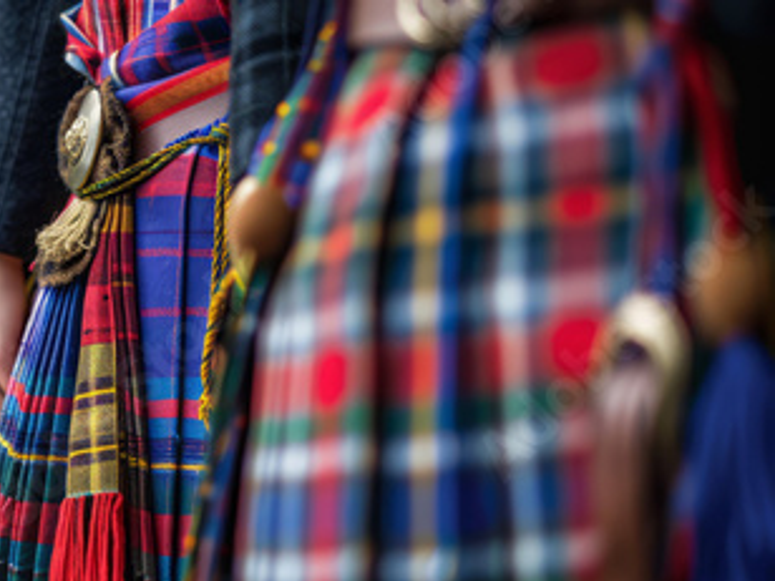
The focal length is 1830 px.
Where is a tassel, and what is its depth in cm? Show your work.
Position in the image: (69, 242)
Edge pixels: (46, 285), (91, 202)
Size in the image = √((91 − 46)² + (285 − 202)²) = 94 px
Actual size ≈ 9.3 cm
Depth = focal length × actual size / size in the image = 1830 × 9.3 / 94 = 181.1 cm
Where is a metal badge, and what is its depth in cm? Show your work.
Position in the image: (84, 139)
Edge pixels: (74, 192), (94, 91)
Size in the image = √((94 − 74)² + (192 − 91)²) = 103 px
Actual size ≈ 10.1 cm
Depth = focal length × actual size / size in the image = 1830 × 10.1 / 103 = 179.4 cm
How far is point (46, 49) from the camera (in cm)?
192.6
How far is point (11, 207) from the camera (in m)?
1.890
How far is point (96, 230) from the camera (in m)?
1.787
